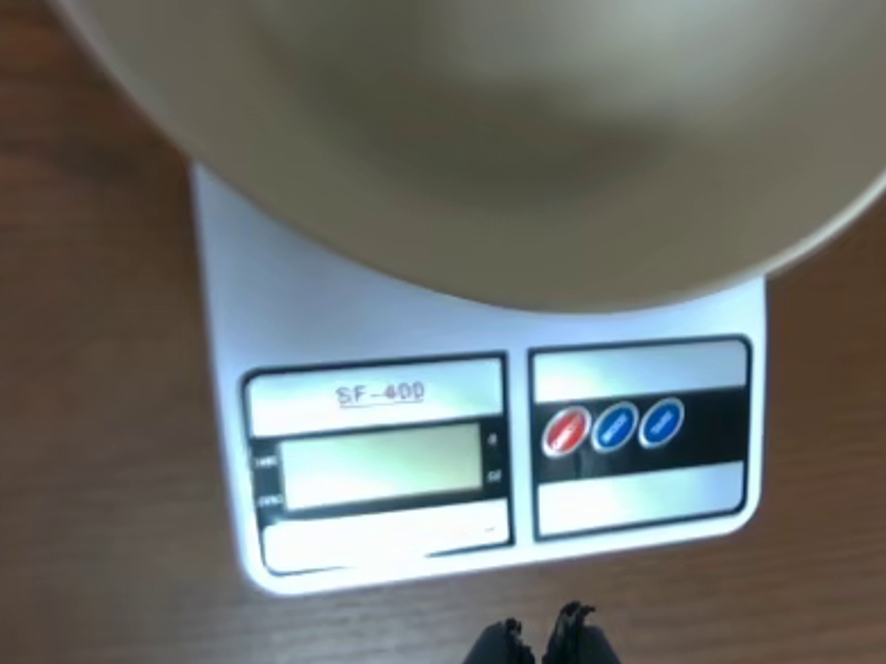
Input: Image-space vertical direction needed to move the red button onto the white bowl at (556, 155): up or down?
Output: Up.
Input: Left or right: which way does the red button travel to reach the display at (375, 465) in this shot?
Output: Left.
Input: In the wrist camera image, does the display need to be moved right or left to be at the white bowl at (556, 155)?
Output: Right.
